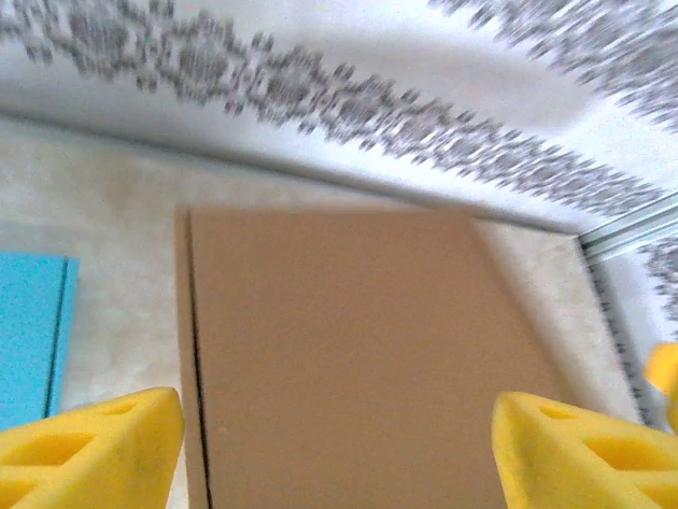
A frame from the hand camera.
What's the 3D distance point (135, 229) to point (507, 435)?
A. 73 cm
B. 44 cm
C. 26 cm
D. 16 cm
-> C
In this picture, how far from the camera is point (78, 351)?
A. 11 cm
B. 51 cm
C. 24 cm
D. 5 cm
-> C
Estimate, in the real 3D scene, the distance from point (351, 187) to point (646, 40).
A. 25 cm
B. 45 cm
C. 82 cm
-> A
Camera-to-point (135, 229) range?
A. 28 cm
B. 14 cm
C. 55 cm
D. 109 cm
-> A
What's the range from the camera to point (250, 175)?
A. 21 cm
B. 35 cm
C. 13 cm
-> B
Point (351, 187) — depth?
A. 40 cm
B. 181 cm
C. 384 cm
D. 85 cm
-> A
